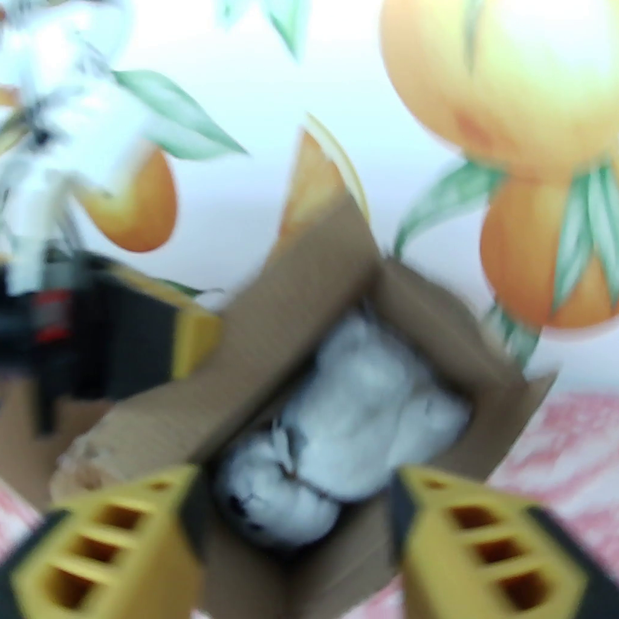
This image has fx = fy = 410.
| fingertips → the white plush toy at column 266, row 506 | 21.4cm. |
